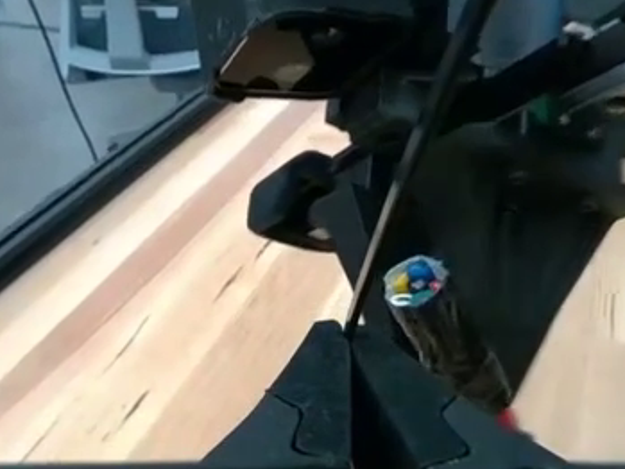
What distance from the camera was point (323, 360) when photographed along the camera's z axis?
0.085 metres

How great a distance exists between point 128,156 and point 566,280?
346 mm

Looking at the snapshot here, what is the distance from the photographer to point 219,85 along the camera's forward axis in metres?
0.161

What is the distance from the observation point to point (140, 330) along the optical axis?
0.309 m

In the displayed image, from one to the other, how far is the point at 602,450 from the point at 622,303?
96 millimetres

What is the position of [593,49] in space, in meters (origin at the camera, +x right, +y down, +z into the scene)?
(0.061, -0.040, 0.129)

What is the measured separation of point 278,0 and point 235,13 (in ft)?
0.041

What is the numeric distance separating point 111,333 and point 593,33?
266mm

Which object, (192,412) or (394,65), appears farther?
(192,412)

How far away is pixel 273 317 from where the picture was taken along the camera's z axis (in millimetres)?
313

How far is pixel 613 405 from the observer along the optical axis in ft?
0.853

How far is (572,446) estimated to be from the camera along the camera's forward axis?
0.244 metres

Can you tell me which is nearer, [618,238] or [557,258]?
[557,258]

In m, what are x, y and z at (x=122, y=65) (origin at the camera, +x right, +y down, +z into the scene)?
(-0.507, -0.451, 1.539)

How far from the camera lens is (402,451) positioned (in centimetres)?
6.6

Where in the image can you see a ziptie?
(419, 127)

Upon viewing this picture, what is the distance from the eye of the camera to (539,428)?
252mm

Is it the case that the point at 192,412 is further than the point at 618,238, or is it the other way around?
the point at 618,238
